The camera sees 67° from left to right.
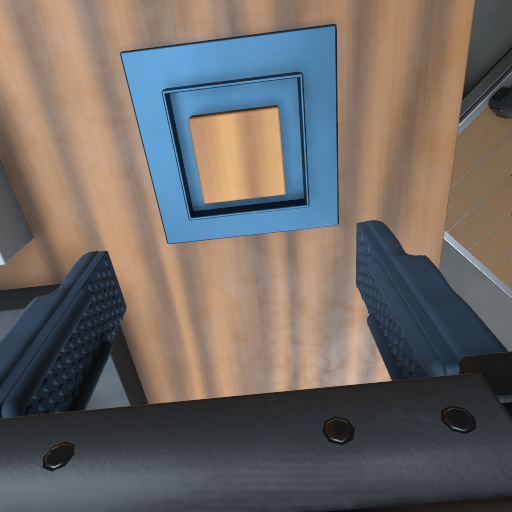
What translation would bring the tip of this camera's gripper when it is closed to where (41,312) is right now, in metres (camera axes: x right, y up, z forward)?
(-0.055, -0.012, -0.040)

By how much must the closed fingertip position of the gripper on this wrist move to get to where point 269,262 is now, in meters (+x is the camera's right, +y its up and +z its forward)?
(0.021, -0.002, 0.220)

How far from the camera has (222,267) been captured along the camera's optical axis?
1.231 ft

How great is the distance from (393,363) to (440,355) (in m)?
0.031

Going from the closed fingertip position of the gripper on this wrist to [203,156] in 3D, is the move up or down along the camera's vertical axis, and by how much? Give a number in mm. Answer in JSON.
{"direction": "up", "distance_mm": 83}

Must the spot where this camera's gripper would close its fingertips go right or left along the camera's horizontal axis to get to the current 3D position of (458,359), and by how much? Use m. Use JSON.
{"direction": "right", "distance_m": 0.051}

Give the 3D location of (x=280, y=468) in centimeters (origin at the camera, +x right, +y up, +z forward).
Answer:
(0.3, -3.0, 5.4)

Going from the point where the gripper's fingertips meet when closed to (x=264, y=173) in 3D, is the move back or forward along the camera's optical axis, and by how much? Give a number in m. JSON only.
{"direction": "forward", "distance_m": 0.160}

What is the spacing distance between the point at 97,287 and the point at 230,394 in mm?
360

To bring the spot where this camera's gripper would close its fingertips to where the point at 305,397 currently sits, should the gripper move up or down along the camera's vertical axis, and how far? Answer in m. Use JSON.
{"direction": "down", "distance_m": 0.019}

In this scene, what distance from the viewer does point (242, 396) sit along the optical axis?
0.216 ft

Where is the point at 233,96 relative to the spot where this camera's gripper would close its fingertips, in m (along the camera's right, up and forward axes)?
(-0.009, 0.128, 0.144)

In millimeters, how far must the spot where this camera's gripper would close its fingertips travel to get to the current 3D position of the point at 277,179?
178

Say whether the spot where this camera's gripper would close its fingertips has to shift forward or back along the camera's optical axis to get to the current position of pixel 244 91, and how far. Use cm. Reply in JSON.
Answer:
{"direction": "forward", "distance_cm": 14.3}

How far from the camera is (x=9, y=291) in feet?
1.235

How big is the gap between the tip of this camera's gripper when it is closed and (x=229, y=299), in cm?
24.4

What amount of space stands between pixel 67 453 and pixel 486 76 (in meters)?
1.106

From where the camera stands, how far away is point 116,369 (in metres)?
0.384

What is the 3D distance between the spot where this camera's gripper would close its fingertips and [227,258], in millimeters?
218

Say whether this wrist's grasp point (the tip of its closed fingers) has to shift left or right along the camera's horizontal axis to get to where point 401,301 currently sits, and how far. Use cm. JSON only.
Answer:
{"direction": "right", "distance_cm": 4.6}
